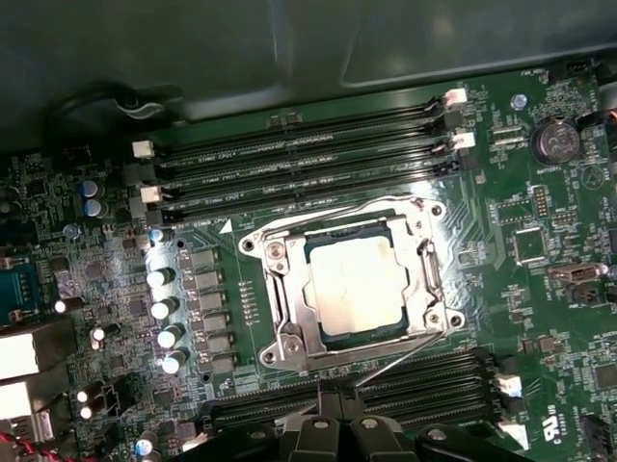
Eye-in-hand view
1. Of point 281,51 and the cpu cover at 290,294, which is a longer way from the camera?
The cpu cover at 290,294.
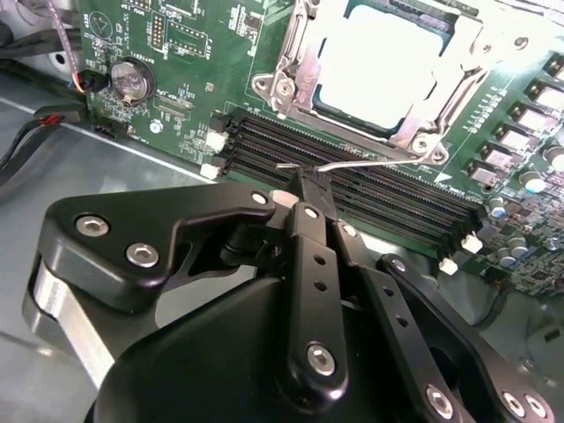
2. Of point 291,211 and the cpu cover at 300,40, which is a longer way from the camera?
The cpu cover at 300,40.
